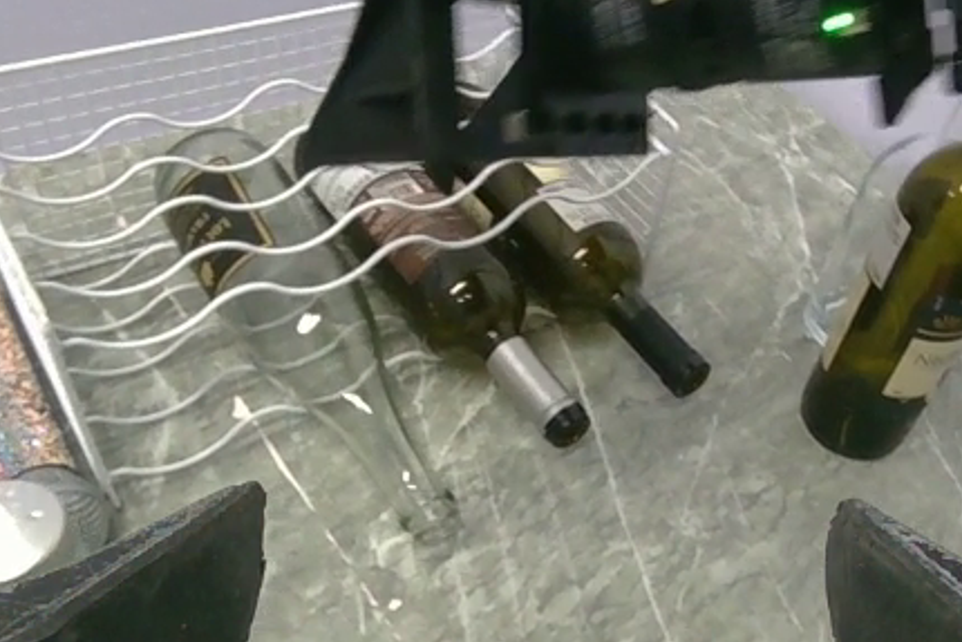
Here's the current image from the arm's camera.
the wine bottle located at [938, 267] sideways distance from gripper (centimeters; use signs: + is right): +19.2
